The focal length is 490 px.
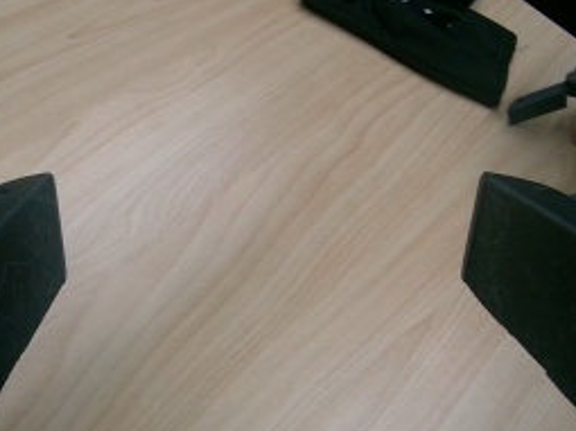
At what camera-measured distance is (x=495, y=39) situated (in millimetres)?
422

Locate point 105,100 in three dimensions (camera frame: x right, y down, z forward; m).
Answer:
(-0.120, -0.076, 0.309)

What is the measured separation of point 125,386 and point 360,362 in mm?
127

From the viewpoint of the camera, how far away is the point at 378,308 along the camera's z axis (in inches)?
11.61

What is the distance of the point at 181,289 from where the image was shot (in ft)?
0.875

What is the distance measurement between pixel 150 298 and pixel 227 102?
0.487ft

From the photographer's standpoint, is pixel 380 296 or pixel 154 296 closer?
pixel 154 296

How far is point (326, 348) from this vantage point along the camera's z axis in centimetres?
27.5

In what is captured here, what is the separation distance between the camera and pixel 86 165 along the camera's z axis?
0.284 meters

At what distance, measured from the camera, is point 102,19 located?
341mm

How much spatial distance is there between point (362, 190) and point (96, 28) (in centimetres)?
22.0

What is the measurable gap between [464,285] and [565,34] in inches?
12.11

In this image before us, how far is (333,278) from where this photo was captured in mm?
295

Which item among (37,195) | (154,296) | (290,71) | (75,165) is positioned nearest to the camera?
(37,195)

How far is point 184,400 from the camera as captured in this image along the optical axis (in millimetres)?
242

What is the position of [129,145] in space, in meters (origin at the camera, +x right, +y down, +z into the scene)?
(-0.100, -0.044, 0.299)

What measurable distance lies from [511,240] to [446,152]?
11.40 inches

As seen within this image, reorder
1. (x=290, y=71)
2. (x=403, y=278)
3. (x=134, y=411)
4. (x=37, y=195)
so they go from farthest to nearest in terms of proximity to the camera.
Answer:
(x=290, y=71), (x=403, y=278), (x=134, y=411), (x=37, y=195)

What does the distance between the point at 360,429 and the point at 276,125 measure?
0.195 meters

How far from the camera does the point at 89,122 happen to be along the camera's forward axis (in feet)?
0.978

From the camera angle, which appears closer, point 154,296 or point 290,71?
point 154,296

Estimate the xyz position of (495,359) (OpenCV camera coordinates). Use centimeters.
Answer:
(12.0, 8.4, 30.1)

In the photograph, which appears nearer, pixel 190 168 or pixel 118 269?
pixel 118 269
